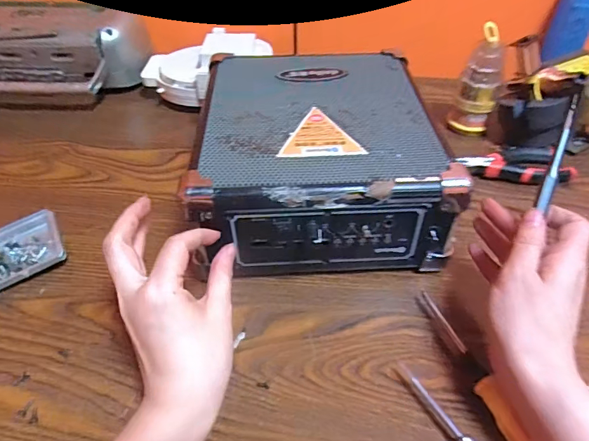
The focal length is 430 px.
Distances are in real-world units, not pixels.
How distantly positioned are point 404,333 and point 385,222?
0.292ft

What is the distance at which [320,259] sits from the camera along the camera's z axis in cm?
35.3

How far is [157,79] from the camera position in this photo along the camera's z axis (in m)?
0.557

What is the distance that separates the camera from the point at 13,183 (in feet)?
1.483

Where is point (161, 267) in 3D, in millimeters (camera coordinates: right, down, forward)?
(-78, 28, 256)

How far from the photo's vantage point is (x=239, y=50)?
54.7 centimetres

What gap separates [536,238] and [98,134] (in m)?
0.483

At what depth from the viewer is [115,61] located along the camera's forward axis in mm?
554

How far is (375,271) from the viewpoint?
14.94 inches

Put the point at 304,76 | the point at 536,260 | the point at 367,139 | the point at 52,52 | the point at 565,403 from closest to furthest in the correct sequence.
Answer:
the point at 565,403 → the point at 536,260 → the point at 367,139 → the point at 304,76 → the point at 52,52

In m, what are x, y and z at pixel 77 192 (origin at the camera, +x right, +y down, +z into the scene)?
(-0.224, -0.029, 0.450)

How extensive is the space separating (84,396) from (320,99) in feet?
1.002

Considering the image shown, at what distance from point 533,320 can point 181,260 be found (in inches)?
8.27

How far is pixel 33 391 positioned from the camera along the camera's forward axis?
0.303 m

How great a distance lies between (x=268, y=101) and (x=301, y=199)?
0.434ft

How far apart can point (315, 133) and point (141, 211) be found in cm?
15.5

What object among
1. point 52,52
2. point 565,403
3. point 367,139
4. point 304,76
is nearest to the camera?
point 565,403

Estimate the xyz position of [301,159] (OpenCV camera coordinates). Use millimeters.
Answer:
(6, -47, 334)

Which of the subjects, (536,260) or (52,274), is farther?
(52,274)

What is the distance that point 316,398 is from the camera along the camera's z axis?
11.73 inches

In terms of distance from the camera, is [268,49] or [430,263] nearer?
[430,263]

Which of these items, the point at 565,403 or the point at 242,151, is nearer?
the point at 565,403

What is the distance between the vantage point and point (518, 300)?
0.831ft
